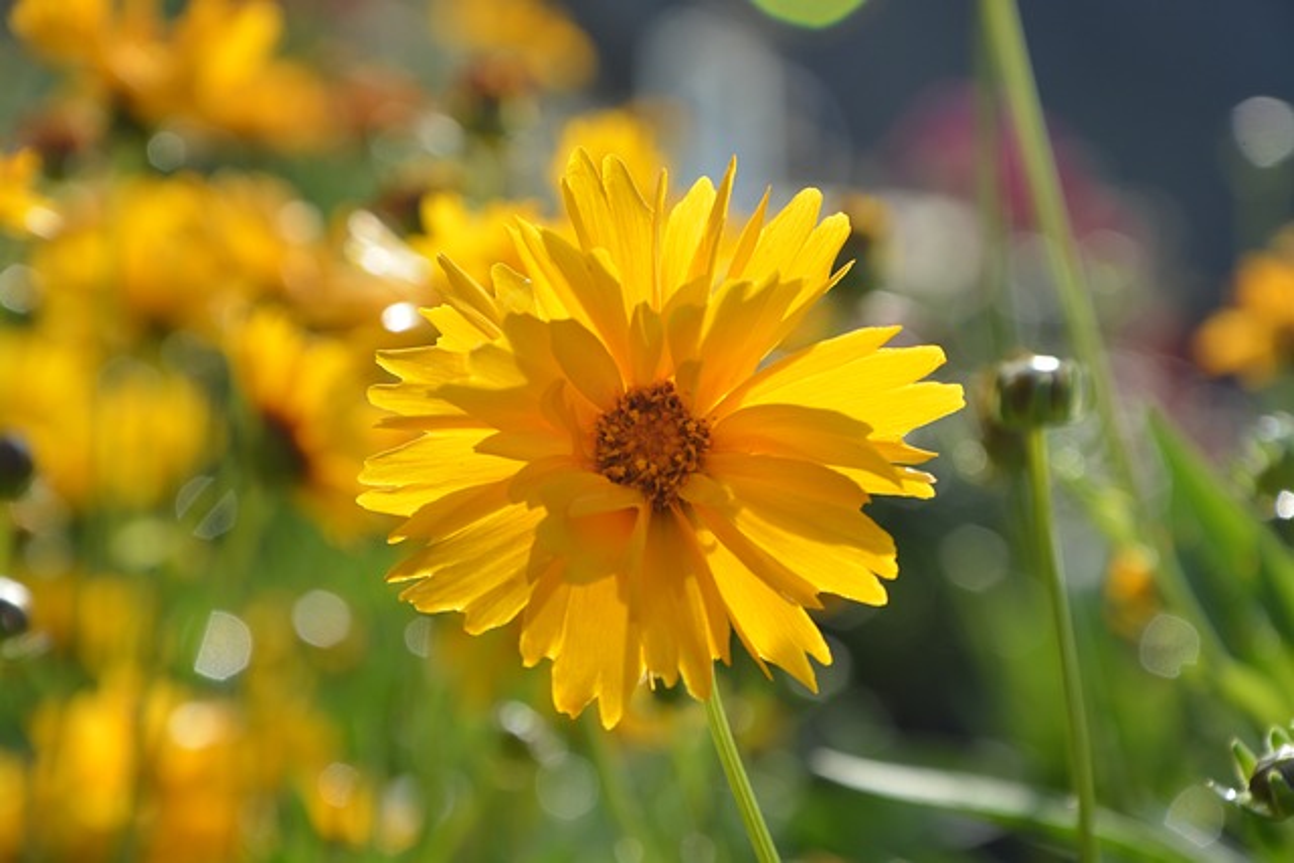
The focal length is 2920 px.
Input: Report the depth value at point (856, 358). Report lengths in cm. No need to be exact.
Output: 25
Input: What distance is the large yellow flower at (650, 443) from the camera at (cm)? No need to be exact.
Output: 26
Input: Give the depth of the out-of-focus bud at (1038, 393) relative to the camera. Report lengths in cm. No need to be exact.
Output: 27
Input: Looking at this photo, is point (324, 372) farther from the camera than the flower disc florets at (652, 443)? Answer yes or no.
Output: Yes
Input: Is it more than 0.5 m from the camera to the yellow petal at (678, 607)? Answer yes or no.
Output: No
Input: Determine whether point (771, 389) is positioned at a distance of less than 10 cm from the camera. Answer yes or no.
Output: No
